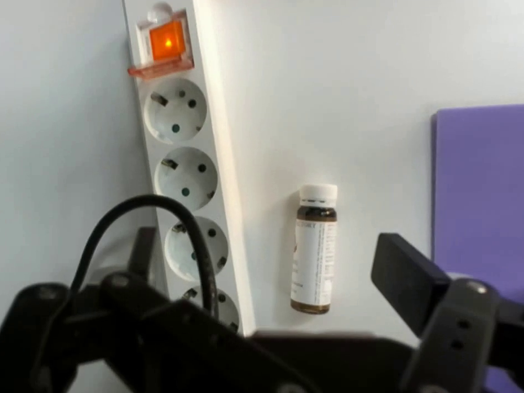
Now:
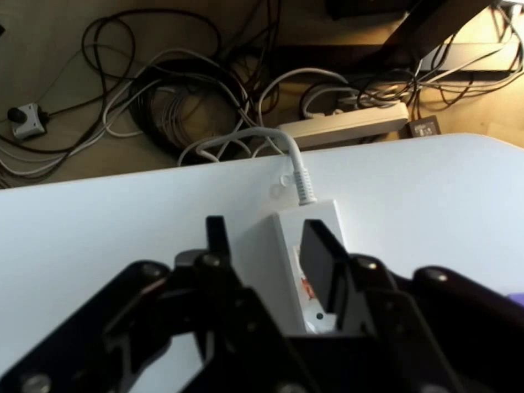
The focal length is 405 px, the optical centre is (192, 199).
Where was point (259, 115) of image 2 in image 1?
hidden
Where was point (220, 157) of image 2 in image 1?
hidden
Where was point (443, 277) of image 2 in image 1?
on the gripper
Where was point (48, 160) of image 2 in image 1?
hidden
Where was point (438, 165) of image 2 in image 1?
out of view
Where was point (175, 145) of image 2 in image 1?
hidden
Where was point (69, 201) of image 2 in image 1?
out of view
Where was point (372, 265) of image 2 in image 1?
on the gripper
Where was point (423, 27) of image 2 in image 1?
out of view
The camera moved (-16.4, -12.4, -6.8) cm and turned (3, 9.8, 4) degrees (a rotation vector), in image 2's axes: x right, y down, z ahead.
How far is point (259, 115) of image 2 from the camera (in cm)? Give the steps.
Same point in image 1: hidden, so can't triangulate
Estimated depth ≈ 106.7 cm
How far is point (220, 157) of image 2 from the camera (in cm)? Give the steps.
Same point in image 1: hidden, so can't triangulate
Estimated depth ≈ 107.7 cm
